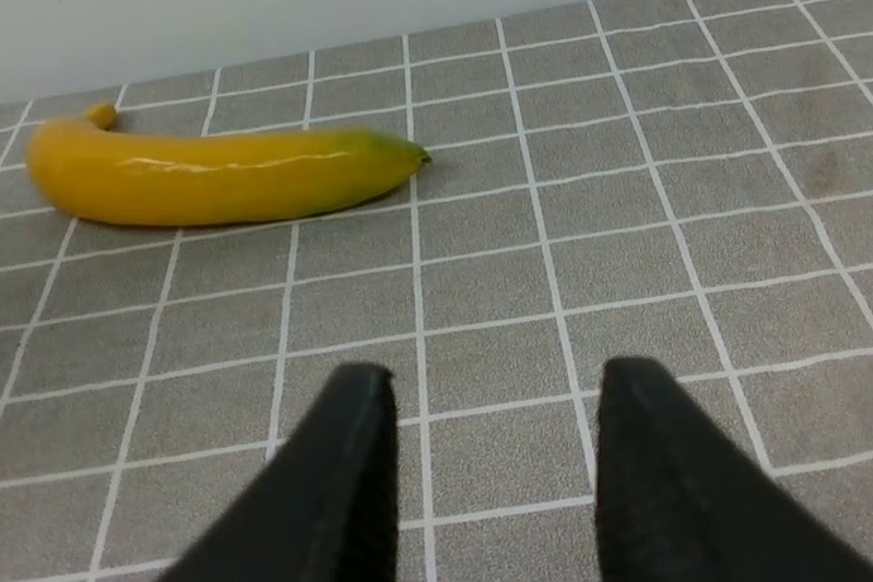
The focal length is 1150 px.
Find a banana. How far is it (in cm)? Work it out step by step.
Location: (214, 173)
Endpoints: (26, 158), (397, 190)
Apparent span = √((397 - 26)² + (190 - 158)²) = 372 px
Real span ≈ 15.9 cm
Distance from the camera = focal length · real span / apparent span = 1150 · 15.9 / 372 = 49.2 cm
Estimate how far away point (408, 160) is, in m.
0.462
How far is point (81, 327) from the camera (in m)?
0.423
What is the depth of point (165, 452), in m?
0.362
